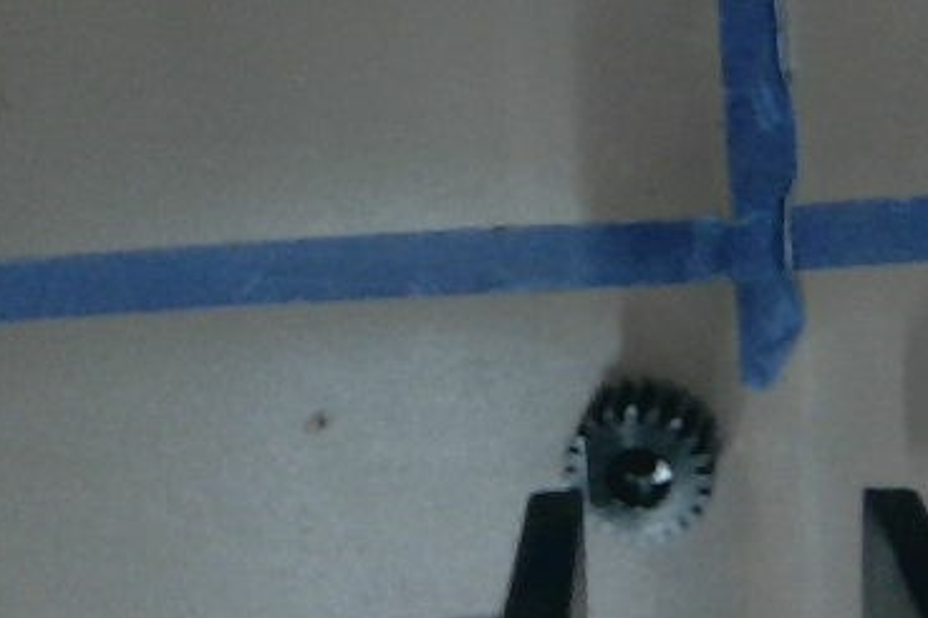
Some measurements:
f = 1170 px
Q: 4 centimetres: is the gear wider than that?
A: no
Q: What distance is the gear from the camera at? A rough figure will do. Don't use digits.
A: seventeen centimetres
